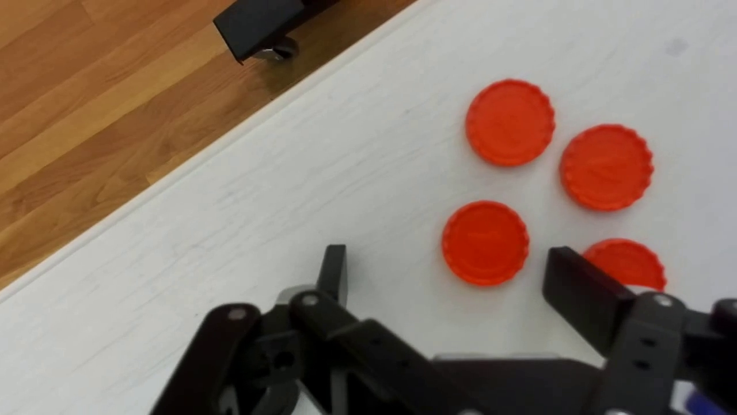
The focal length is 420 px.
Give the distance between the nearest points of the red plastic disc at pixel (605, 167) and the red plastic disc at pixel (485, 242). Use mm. 19 millimetres
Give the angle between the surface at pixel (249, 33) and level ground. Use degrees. 11°
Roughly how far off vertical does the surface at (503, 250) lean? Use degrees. 89°
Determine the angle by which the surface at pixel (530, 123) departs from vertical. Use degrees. 88°
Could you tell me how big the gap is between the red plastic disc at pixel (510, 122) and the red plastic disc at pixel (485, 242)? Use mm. 14 millimetres
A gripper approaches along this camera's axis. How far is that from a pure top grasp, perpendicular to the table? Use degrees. 4°
